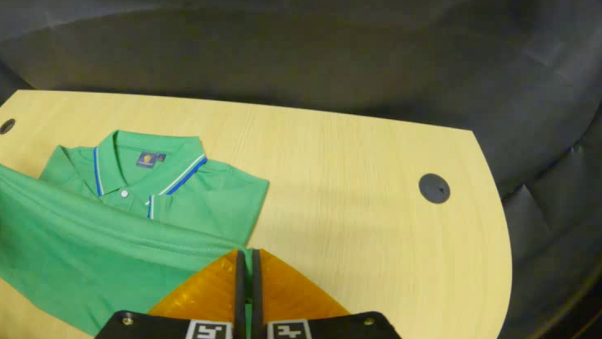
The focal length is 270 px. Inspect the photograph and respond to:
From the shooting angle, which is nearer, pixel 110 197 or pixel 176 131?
pixel 110 197

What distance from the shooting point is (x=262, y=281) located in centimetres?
11.4

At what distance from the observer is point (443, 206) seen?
0.34 meters

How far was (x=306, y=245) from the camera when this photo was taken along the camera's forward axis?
11.37 inches

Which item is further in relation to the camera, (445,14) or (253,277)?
(445,14)

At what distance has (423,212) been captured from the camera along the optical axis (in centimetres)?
33.3

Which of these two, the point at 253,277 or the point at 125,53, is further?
the point at 125,53

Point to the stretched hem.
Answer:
(106, 223)

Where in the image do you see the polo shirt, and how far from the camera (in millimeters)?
(180, 190), 308 millimeters

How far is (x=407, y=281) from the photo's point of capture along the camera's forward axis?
267mm

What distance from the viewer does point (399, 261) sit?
11.18 inches

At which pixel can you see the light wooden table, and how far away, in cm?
(360, 232), 30.6 cm

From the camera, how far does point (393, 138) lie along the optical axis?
1.380ft

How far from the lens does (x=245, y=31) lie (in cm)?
32.1

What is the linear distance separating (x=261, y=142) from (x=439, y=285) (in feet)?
1.10

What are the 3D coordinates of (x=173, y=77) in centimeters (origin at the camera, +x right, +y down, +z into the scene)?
(-22.1, -18.3, 39.7)

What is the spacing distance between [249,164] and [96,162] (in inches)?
9.19

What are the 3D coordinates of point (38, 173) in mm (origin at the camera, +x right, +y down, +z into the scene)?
(-425, 27, 273)

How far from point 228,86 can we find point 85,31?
30.8 centimetres

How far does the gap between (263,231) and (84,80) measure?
51.4cm
